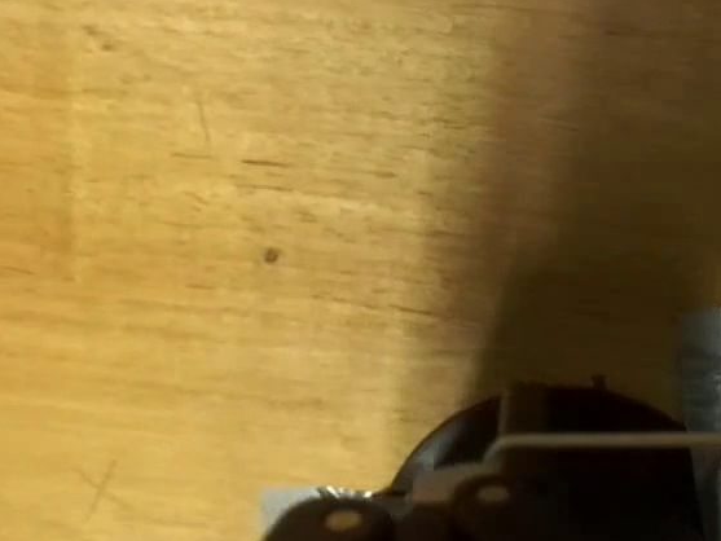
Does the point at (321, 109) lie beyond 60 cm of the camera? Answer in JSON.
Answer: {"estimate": false}
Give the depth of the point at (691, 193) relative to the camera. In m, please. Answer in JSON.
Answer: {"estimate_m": 0.230}
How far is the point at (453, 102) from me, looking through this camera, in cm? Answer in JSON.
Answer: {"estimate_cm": 23.9}
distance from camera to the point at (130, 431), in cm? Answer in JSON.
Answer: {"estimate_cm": 27.2}
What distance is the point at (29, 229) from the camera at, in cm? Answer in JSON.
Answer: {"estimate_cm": 26.7}
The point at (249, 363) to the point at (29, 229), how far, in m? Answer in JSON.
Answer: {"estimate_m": 0.065}
